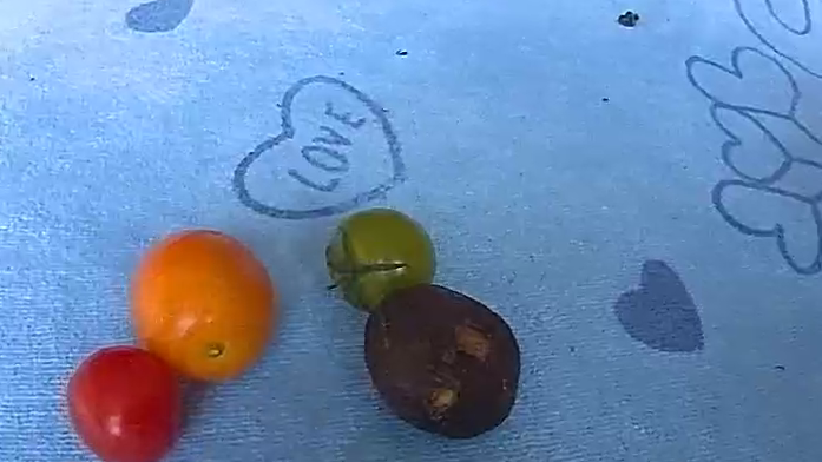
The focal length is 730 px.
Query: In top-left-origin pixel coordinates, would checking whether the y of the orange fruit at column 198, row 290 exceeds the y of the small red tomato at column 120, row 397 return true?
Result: no
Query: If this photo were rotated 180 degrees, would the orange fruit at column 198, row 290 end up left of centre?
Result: no
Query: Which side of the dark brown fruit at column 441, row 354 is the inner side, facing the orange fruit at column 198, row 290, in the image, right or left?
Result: left
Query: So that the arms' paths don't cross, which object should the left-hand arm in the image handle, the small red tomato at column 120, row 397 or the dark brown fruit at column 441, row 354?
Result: the small red tomato
